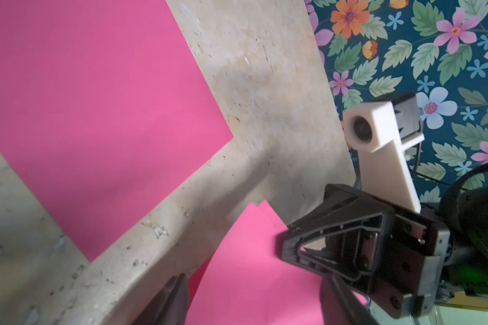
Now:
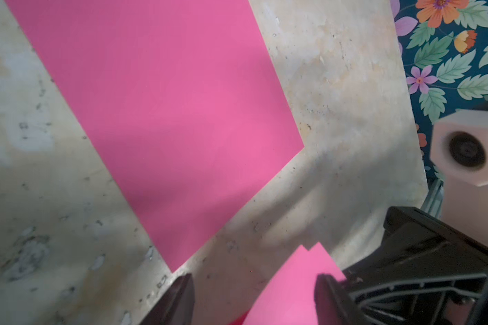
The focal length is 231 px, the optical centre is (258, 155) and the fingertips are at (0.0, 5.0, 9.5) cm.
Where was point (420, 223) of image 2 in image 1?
[344, 190]
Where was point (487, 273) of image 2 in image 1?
[383, 212]
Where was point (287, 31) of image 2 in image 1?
[208, 32]
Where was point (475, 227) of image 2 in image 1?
[377, 187]
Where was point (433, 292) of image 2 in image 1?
[351, 233]
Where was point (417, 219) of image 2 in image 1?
[342, 188]
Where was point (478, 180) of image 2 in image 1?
[371, 148]
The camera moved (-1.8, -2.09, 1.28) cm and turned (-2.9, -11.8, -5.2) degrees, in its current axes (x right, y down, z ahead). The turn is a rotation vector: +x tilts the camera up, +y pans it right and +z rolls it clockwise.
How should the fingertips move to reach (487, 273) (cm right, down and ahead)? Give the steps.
Match in image 1: (383, 212)
Lens distortion: small
Without the rotation = (383, 212) rotated by (2.9, 11.8, 5.2) degrees = (445, 222)
Parallax in y = 222 - 273 = -51 px
Pixels from centre = 222 - 155 = 67 px
Depth = (focal length × move down - pixels from centre × move ahead) / parallax = (231 × (-2.09) - 67 × 1.28) / (-51) = (-482.79 - 85.76) / (-51) = -568.55 / (-51) = 11.1 cm
Right of the camera ≈ 11.1 cm
Down from the camera ≈ 5.4 cm
From the fingertips = (right, down, depth) - fingertips = (11.1, 5.4, 11.1) - (0.0, 5.0, 9.5) = (11.1, 0.4, 1.6) cm
Would closing now pinch that exact spot? no
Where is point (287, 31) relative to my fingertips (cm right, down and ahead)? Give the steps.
Match in image 1: (208, 32)
Lens distortion: small
Without the rotation = (208, 32) rotated by (2.9, 11.8, 5.2) degrees = (267, 17)
Parallax in x = 267 - 287 = -20 px
Pixels from centre = 267 - 258 = 9 px
Depth = (focal length × move right - pixels from centre × move ahead) / parallax = (231 × (-1.8) - 9 × 1.28) / (-20) = (-415.8 - 11.52) / (-20) = -427.32 / (-20) = 21.4 cm
Right of the camera ≈ 2.7 cm
Down from the camera ≈ -10.8 cm
From the fingertips = (right, down, depth) - fingertips = (2.7, -10.8, 21.4) - (0.0, 5.0, 9.5) = (2.7, -15.8, 11.9) cm
Would closing now pinch that exact spot? no
